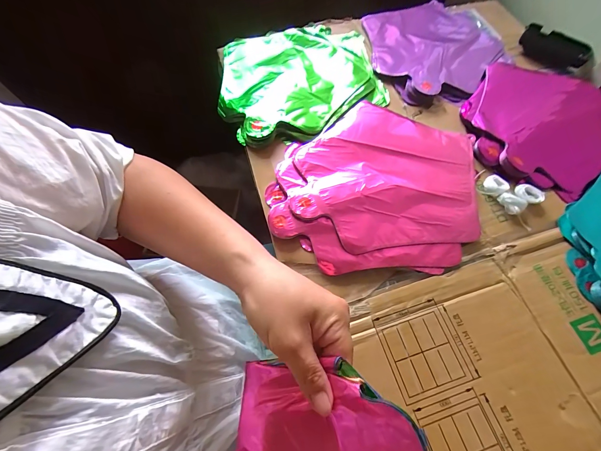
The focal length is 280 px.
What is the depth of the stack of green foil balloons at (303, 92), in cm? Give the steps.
Opposite edges: (219, 114), (380, 80)
Real span ≈ 26.4 cm
Apparent span = √((380 - 219)² + (114 - 80)²) = 165 px
Distance = focal length · real span / apparent span = 280 · 26.4 / 165 = 44.8 cm
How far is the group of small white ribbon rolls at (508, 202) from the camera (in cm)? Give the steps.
Opposite edges: (477, 188), (530, 229)
Real span ≈ 8.8 cm
Apparent span = √((530 - 477)² + (229 - 188)²) = 67 px
Distance = focal length · real span / apparent span = 280 · 8.8 / 67 = 36.8 cm
